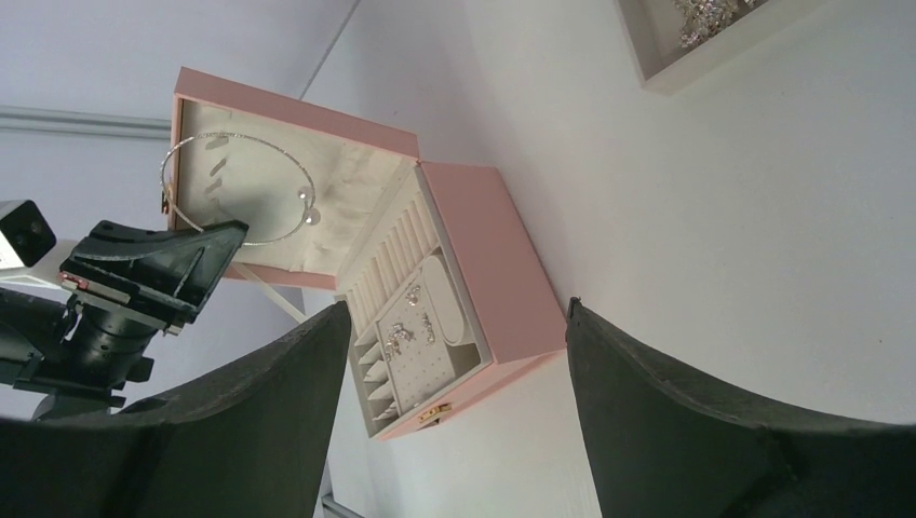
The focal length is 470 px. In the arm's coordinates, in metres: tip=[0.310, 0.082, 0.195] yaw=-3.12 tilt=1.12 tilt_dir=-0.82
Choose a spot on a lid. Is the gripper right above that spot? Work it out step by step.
Lid: pixel (237, 180)
Where the gripper would land: (730, 259)
Gap right in the image ≈ -0.300 m
Gap up in the image ≈ 0.043 m
Image right, in the arm's axes = (cos(yaw), sin(yaw)) = (cos(-3.12), sin(-3.12)) = (-1.000, -0.022)
Image up, in the arm's axes = (-sin(yaw), cos(yaw)) = (0.022, -1.000)
Move = gap right × image right + gap up × image up = -0.300 × (-1.000, -0.022) + 0.043 × (0.022, -1.000) = (0.301, -0.036) m
Goal = tip + move = (0.310, 0.082) + (0.301, -0.036) = (0.611, 0.046) m
Distance to move = √(0.301² + (-0.036)²) = 0.303 m
Lined up (within 0.02 m)? 0.303 ≥ 0.02, so no
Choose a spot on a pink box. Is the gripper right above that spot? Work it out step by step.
Pink box: pixel (418, 248)
Where the gripper would land: (730, 259)
Gap right in the image ≈ -0.221 m
Gap up in the image ≈ -0.013 m (measured parallel to the ground, though from here the point appears above the landing spot)
Image right, in the arm's axes = (cos(yaw), sin(yaw)) = (cos(-3.12), sin(-3.12)) = (-1.000, -0.022)
Image up, in the arm's axes = (-sin(yaw), cos(yaw)) = (0.022, -1.000)
Move = gap right × image right + gap up × image up = -0.221 × (-1.000, -0.022) + (-0.013) × (0.022, -1.000) = (0.221, 0.018) m
Goal = tip + move = (0.310, 0.082) + (0.221, 0.018) = (0.531, 0.100) m
Distance to move = √(0.221² + 0.018²) = 0.222 m
Lined up (within 0.02 m)? 0.222 ≥ 0.02, so no
